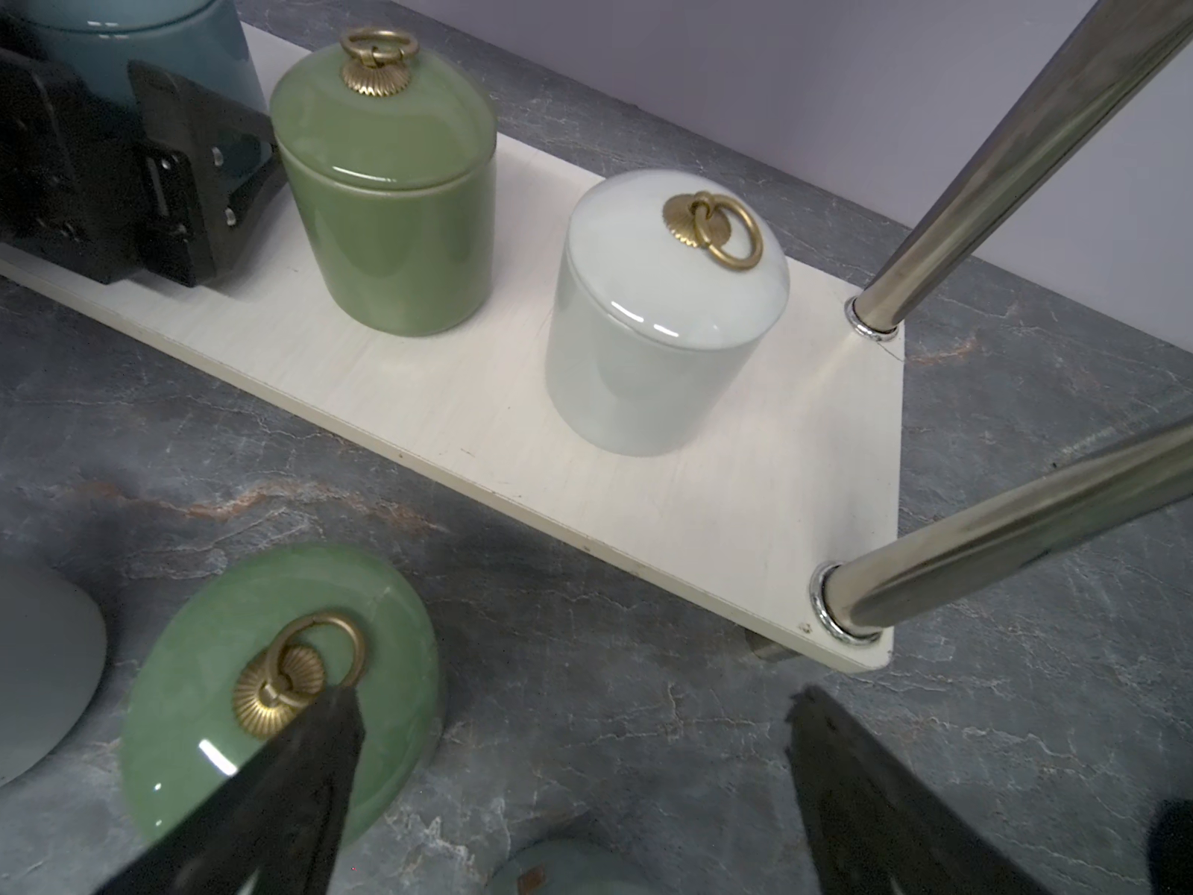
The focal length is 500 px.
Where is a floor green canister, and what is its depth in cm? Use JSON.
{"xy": [382, 119], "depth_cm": 16.0}
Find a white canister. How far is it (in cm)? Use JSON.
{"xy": [671, 296], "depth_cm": 14.7}
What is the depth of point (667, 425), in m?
0.191
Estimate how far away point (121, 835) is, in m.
0.183
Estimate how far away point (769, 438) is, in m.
0.231
